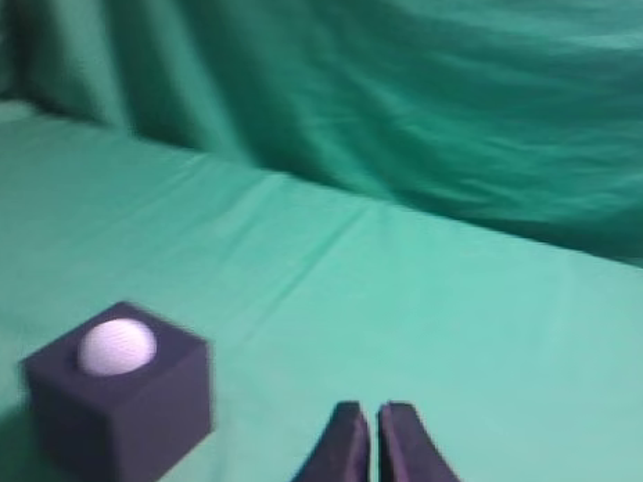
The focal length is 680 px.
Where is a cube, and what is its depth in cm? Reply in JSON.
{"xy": [122, 410], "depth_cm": 38.9}
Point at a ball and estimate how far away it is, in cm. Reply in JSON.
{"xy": [117, 345], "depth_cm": 41.3}
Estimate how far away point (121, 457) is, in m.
0.402
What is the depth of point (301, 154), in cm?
85.8
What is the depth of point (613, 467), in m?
0.481
